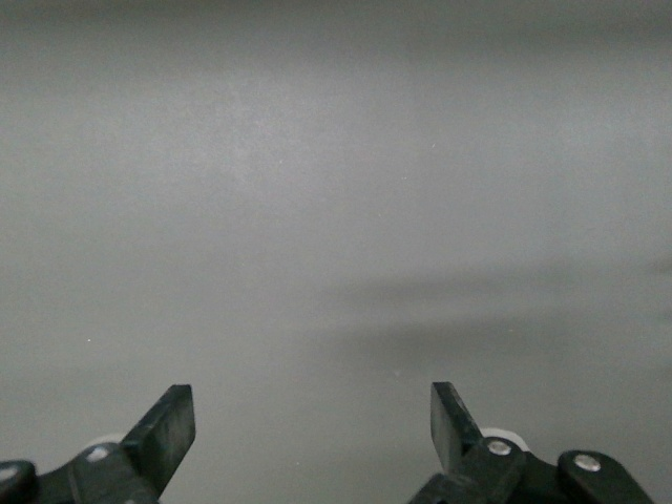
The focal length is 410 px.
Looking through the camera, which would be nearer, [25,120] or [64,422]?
[25,120]

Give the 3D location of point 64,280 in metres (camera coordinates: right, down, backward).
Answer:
(-0.344, 0.030, -0.505)

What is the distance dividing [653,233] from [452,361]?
0.300 m

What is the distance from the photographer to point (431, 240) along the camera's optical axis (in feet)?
1.654

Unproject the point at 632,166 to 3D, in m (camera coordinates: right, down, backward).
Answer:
(0.360, -0.111, -0.495)

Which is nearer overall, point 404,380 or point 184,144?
point 184,144

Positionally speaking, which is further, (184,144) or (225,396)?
(225,396)

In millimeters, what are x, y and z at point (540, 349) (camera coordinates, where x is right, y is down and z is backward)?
(261, 120, -526)

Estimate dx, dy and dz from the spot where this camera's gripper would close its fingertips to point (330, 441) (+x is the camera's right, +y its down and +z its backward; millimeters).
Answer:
(-2, 184, -376)

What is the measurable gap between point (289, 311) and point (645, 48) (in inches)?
20.80

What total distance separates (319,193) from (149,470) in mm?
402

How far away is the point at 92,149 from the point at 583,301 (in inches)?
25.06

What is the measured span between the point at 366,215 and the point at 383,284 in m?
0.088

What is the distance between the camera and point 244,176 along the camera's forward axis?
0.490 meters

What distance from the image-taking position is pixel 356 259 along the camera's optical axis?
50.6cm

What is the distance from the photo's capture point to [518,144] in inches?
19.27

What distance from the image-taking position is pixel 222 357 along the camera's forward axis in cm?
52.1

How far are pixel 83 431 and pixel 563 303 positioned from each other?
2.126ft

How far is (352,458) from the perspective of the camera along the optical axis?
0.544 metres

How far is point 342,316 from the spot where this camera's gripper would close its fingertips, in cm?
35.2

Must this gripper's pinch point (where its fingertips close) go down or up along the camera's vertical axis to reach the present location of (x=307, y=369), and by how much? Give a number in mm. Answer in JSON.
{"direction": "down", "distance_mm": 83}

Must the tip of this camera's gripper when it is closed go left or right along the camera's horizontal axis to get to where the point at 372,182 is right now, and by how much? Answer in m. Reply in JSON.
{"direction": "right", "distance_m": 0.050}

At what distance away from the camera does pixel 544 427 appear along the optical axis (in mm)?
541

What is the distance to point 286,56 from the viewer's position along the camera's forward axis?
0.472 m

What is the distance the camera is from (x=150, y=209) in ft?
1.620
